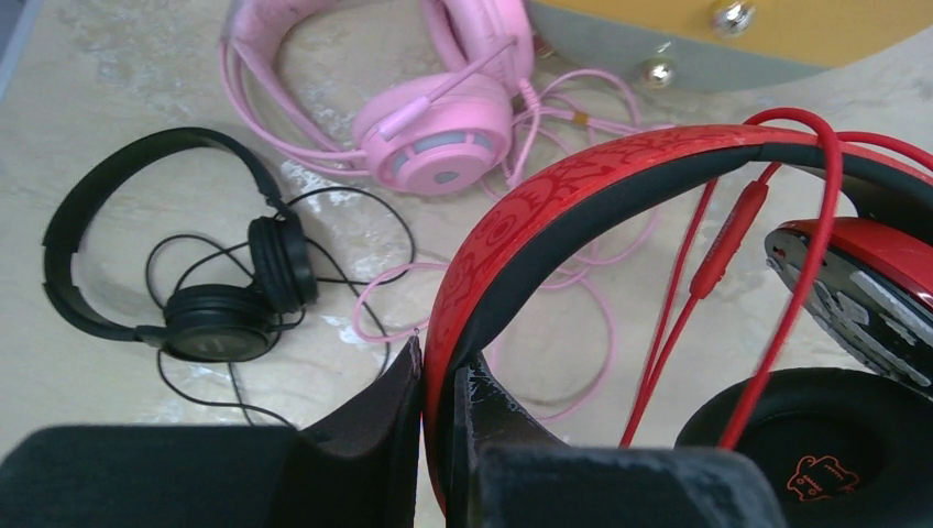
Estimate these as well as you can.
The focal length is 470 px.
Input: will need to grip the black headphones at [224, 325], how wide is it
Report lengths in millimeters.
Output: 174
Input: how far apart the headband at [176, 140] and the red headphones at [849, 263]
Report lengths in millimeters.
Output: 388
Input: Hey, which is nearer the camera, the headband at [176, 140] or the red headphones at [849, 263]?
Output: red headphones
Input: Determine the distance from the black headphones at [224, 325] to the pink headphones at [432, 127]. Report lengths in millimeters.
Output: 180
